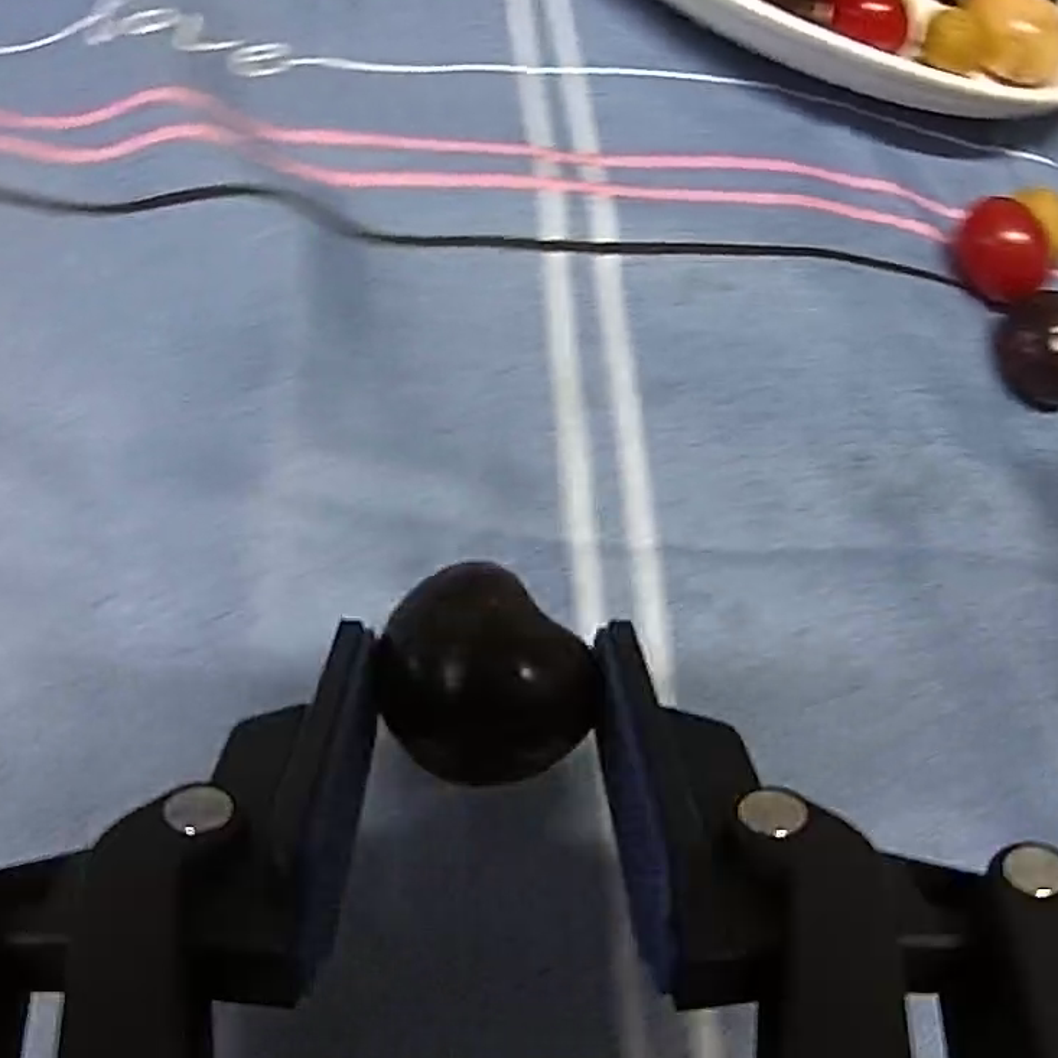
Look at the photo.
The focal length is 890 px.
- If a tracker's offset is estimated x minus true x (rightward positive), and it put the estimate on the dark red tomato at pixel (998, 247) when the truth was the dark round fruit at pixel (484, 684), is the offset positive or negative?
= positive
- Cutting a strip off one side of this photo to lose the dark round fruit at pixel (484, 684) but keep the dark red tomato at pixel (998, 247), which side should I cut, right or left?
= left
